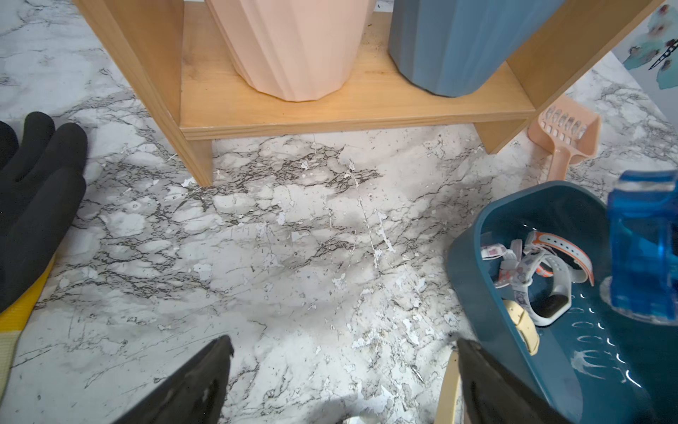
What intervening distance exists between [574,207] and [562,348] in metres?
0.131

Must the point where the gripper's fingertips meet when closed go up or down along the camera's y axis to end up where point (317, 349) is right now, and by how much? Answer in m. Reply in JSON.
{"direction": "down", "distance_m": 0.058}

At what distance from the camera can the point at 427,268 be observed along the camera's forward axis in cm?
24.9

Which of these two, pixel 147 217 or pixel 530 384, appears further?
pixel 147 217

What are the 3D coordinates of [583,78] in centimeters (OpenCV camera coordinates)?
(42.8, -22.9, 42.2)

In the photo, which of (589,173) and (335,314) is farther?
(589,173)

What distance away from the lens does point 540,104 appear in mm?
249

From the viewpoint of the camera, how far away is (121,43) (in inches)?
4.83

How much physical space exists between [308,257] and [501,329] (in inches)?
6.71

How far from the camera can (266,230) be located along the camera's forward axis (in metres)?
0.238

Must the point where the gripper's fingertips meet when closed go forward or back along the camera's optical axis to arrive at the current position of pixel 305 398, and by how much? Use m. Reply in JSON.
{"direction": "forward", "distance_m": 0.098}

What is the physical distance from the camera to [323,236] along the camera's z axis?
0.245 meters

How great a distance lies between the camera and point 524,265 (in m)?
0.232

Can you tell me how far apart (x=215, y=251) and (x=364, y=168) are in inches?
7.04

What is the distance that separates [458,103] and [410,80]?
0.054m

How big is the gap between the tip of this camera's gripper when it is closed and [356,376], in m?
0.134

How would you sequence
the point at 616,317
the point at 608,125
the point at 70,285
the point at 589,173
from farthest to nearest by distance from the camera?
the point at 608,125 → the point at 589,173 → the point at 616,317 → the point at 70,285

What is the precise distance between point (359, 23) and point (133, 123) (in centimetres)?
26.2

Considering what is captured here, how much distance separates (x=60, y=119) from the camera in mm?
249

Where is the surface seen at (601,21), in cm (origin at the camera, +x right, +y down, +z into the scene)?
(21.0, -14.8, 19.2)

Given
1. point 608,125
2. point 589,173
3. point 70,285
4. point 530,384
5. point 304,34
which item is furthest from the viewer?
point 608,125

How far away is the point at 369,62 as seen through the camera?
9.33 inches

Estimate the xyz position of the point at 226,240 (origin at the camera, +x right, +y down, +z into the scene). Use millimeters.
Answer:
(-111, 23, 229)

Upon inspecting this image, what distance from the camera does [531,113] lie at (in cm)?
25.7

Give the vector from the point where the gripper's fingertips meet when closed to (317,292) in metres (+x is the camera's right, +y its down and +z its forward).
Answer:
(-0.023, 0.017, 0.129)

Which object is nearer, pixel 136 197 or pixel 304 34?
pixel 304 34

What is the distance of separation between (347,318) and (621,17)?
12.37 inches
